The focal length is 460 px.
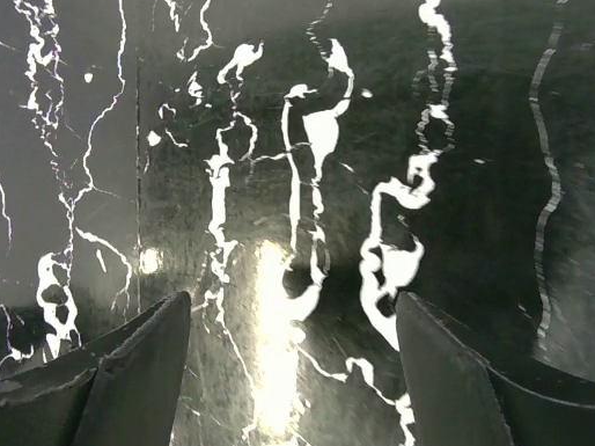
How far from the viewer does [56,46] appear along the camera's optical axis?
0.229m

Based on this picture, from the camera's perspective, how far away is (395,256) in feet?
0.578

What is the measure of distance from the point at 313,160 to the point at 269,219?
31 mm

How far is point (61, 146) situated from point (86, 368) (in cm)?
17.6

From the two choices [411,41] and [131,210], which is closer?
[411,41]

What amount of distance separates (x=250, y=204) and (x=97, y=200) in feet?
0.266

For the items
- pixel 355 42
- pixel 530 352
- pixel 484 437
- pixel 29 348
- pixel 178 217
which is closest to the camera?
pixel 484 437

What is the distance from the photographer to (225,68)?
19.9cm

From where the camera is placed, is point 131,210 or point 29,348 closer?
point 131,210

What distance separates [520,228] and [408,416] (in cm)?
8.4

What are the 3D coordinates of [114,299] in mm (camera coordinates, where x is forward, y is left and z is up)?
(218, 89, -37)

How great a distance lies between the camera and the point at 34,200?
23.3cm

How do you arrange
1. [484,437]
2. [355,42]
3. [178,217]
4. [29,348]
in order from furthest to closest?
[29,348] > [178,217] > [355,42] > [484,437]

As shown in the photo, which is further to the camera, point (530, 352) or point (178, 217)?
point (178, 217)

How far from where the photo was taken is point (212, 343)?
7.91 inches

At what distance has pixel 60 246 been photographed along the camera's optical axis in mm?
228

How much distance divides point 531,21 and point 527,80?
2.1 centimetres

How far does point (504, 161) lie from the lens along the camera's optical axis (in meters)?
0.164

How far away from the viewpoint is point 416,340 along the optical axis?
0.126 m

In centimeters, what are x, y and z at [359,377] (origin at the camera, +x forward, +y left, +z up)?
(18.0, -2.5, -6.2)

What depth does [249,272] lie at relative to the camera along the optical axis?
19.5cm

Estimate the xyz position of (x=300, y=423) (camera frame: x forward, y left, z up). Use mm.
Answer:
(188, -1, -85)

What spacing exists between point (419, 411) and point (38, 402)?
0.313ft
